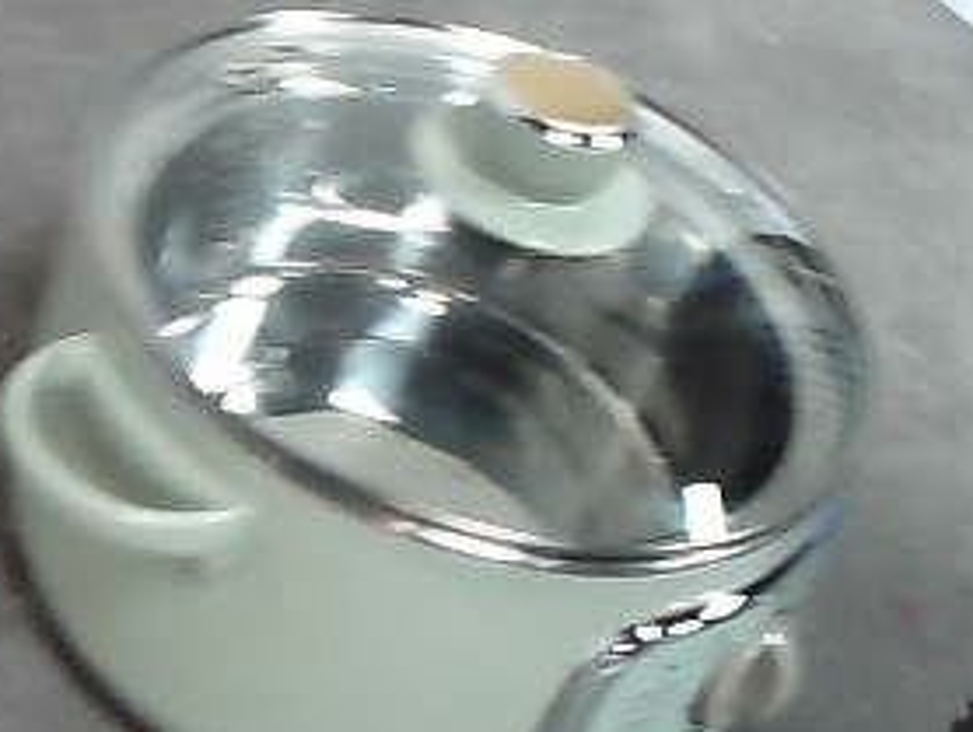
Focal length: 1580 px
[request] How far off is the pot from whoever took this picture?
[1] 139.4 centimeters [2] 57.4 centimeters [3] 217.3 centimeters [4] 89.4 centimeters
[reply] 2
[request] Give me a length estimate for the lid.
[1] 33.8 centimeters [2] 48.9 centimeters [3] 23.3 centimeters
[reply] 3
